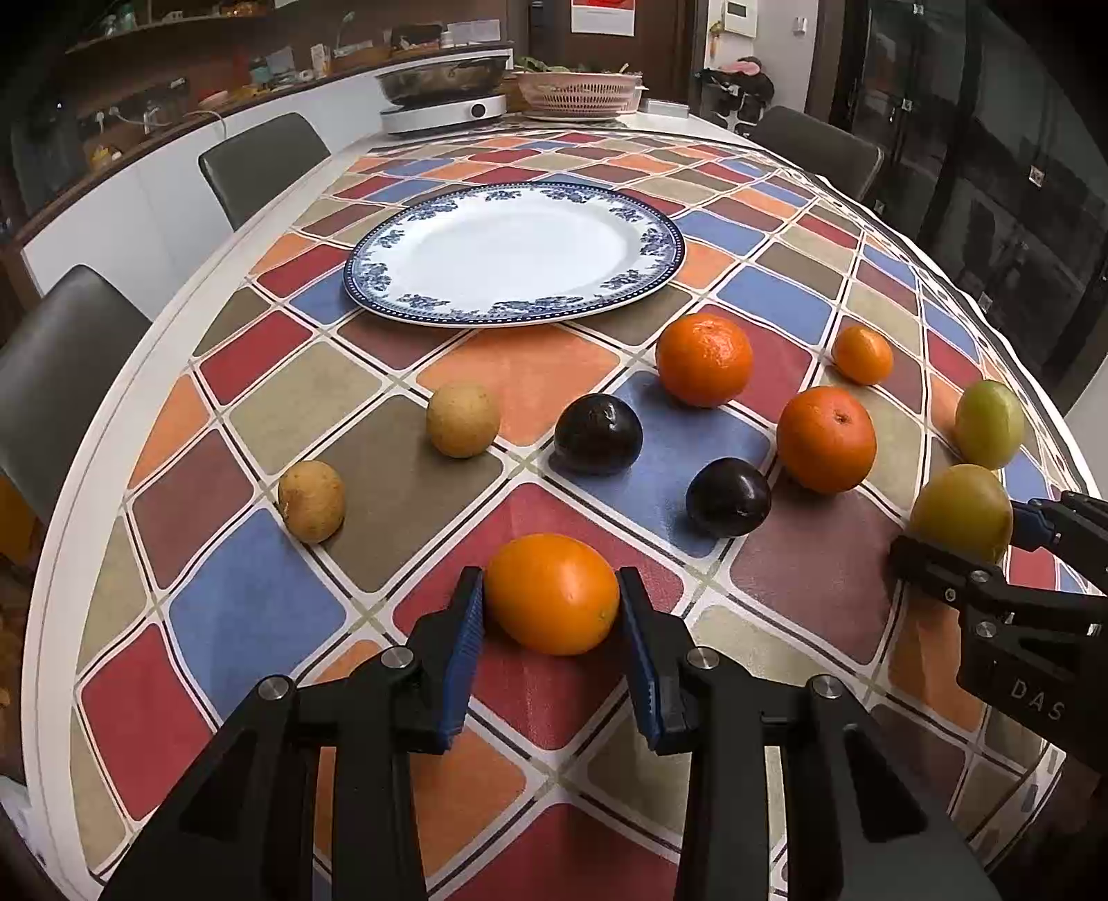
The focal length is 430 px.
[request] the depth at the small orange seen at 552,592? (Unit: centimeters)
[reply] 9.7 cm.
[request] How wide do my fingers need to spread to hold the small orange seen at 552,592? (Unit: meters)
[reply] 0.034 m.
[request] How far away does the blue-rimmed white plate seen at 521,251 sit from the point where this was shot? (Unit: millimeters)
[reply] 241 mm.
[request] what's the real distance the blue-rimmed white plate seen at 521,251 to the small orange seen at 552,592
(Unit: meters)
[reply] 0.220 m.
